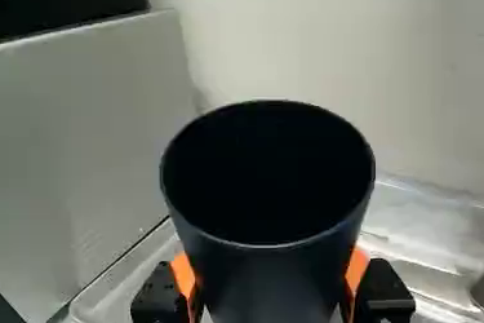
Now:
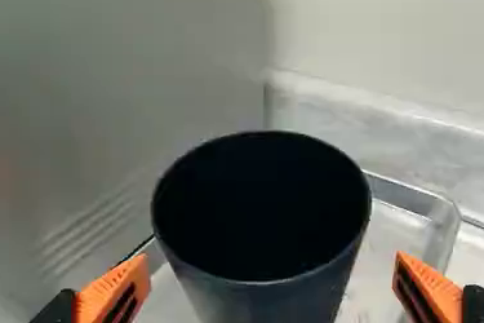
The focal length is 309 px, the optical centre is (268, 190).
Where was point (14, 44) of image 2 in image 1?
[69, 148]
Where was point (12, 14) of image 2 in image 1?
[68, 136]
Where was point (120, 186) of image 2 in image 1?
[114, 213]
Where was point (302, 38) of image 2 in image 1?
hidden
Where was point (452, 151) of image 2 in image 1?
hidden
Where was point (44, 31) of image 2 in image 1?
[81, 140]
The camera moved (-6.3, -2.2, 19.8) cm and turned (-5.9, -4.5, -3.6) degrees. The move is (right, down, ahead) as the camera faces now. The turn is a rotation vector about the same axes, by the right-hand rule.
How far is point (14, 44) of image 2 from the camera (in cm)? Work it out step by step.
Match in image 1: (69, 148)
Lens distortion: small
With the camera's turn undone = (69, 148) rotated by (5.9, 4.5, 3.6) degrees = (102, 106)
Parallax in x = 102 - 14 = 88 px
Pixels from centre = 102 - 268 = -166 px
Depth = (focal length · move right - pixels from centre · move ahead) / parallax = (309 · (-6.3) - (-166) · 19.8) / 88 = (-1946.7 - (-3286.8)) / 88 = 1340.1 / 88 = 15.2 cm
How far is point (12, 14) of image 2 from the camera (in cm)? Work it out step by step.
Match in image 1: (68, 136)
Lens distortion: too large to triangulate
Depth ≈ 14.7 cm
